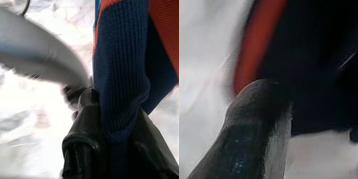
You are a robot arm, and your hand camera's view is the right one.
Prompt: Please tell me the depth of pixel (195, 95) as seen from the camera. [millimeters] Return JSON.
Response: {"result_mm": 768}

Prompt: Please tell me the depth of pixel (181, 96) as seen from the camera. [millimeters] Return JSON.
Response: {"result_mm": 767}

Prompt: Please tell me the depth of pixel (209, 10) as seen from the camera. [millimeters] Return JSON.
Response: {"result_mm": 808}

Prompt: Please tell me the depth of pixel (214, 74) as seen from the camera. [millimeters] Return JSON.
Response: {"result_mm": 777}

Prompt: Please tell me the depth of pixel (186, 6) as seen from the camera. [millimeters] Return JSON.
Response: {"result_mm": 809}

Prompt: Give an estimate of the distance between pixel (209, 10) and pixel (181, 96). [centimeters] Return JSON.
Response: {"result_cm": 19.0}

